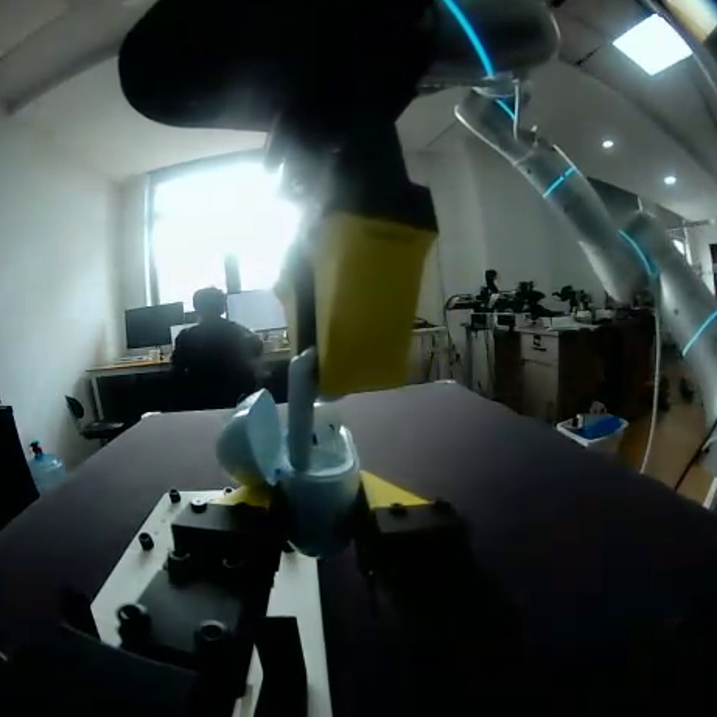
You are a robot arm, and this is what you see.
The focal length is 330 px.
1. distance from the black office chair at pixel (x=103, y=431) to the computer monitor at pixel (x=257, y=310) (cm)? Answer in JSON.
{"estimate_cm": 128.3}
